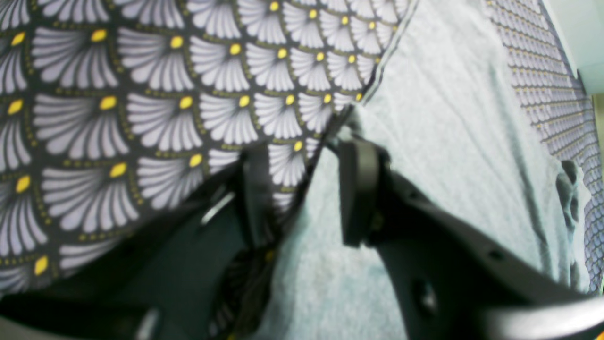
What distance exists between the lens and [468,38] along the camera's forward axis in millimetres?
262

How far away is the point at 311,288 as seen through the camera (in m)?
0.131

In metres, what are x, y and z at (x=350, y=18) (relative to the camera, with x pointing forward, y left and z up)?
(0.184, -0.032, 0.112)

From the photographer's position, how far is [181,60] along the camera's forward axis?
0.394ft

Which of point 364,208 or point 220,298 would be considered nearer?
point 364,208

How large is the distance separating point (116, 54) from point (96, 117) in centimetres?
2.9

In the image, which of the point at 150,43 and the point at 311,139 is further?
the point at 311,139

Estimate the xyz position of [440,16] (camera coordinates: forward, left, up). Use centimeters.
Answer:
(24.2, -12.7, 14.9)

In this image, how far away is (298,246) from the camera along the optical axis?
0.457 feet

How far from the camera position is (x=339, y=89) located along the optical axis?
0.173 meters

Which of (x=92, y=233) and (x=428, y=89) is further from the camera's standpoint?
(x=428, y=89)

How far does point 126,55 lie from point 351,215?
0.376 ft

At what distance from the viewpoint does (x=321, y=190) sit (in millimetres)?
153

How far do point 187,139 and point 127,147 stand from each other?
2.4 cm

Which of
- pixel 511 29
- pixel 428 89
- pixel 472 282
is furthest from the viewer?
pixel 511 29

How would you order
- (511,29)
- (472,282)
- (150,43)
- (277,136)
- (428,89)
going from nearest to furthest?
(472,282) → (150,43) → (277,136) → (428,89) → (511,29)

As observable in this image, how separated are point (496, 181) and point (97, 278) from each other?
0.957 ft

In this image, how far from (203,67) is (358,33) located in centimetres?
11.9

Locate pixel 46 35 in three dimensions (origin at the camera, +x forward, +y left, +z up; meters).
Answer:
(0.095, 0.099, 0.052)

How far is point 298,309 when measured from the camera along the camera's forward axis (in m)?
0.128

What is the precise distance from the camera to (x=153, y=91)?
113 mm

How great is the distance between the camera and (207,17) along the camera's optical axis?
0.129m

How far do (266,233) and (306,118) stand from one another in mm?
71
